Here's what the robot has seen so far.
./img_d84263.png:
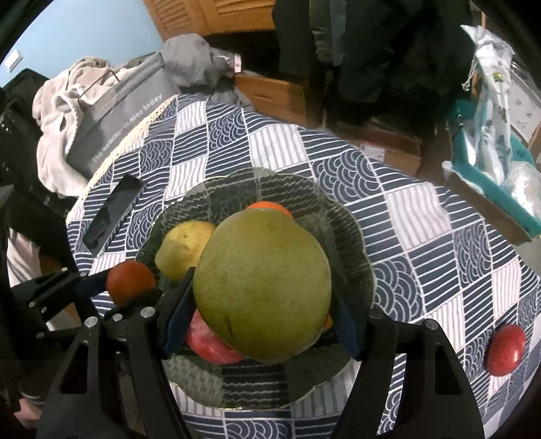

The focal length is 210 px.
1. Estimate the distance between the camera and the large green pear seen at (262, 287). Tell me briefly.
It's roughly 3.0 in from the lens.
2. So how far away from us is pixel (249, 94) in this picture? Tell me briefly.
29.5 in, roughly.
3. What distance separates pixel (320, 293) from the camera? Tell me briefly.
Depth: 3.2 in.
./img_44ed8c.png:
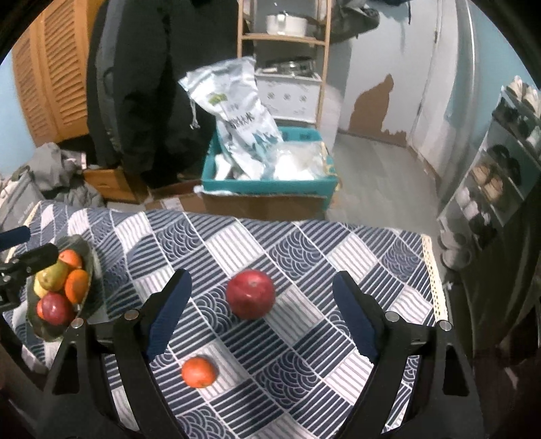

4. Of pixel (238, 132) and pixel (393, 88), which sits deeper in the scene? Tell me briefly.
Probably pixel (393, 88).
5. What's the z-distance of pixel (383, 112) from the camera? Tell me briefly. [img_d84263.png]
Maybe 22.1 in.
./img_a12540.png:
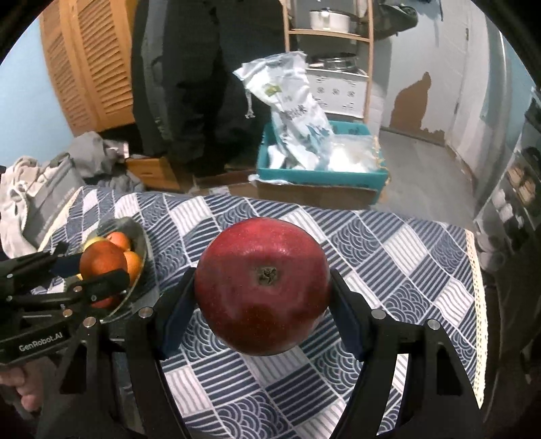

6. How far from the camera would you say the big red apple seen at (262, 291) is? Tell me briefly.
Depth: 3.0 in.
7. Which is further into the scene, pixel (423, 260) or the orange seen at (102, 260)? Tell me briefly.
Pixel (423, 260), I'd say.
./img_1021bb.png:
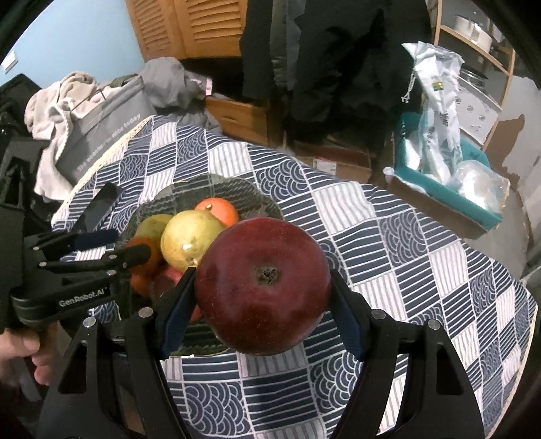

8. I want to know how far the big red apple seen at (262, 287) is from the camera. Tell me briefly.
Roughly 3.1 in.
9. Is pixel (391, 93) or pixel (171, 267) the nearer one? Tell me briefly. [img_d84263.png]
Pretty sure it's pixel (171, 267).
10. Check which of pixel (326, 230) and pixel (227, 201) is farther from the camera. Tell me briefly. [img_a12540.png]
That would be pixel (227, 201).
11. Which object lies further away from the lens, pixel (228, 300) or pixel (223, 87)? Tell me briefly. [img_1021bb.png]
Pixel (223, 87) is farther.
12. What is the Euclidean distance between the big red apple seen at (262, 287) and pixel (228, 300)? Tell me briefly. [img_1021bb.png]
Best guess: 0.6 in.
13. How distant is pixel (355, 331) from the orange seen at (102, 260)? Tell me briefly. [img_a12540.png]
It comes to 6.7 in.
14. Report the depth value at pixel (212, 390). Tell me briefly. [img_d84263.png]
I'd say 6.2 in.
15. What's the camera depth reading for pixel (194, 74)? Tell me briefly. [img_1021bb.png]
About 29.1 in.
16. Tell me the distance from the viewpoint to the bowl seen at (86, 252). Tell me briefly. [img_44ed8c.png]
Roughly 13.0 in from the viewpoint.
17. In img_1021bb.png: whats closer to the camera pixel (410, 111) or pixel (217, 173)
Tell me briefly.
Pixel (217, 173), it seems.
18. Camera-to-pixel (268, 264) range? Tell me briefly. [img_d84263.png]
3.1 in or so.
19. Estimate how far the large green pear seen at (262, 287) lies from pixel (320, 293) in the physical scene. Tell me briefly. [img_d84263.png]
Looks like 1.0 in.
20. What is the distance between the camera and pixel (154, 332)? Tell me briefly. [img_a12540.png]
2.5 in or so.
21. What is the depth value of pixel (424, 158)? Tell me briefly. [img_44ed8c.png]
It's 49.0 in away.
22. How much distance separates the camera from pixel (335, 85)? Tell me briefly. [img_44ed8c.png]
Somewhere near 32.2 in.
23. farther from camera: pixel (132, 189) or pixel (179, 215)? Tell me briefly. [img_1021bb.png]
The farther one is pixel (132, 189).
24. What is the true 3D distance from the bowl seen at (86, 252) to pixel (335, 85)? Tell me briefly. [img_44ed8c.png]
I'd say 45.0 in.
